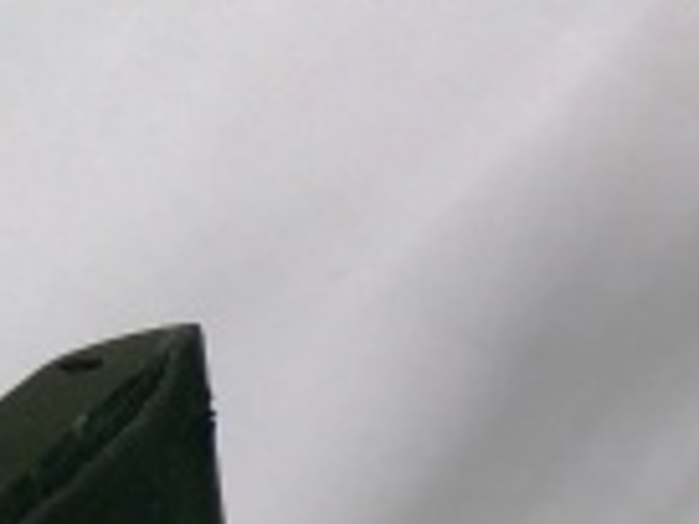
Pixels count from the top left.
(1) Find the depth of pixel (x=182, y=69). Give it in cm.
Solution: 31.4cm
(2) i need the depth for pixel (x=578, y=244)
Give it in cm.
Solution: 29.3cm
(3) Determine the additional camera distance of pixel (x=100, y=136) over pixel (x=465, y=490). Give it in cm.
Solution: 4.5cm
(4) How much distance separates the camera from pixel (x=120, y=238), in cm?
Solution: 28.7cm
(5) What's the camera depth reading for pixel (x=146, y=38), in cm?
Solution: 31.9cm
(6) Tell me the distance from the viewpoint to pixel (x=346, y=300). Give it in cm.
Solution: 28.1cm
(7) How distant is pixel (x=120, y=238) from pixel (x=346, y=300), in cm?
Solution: 5.5cm
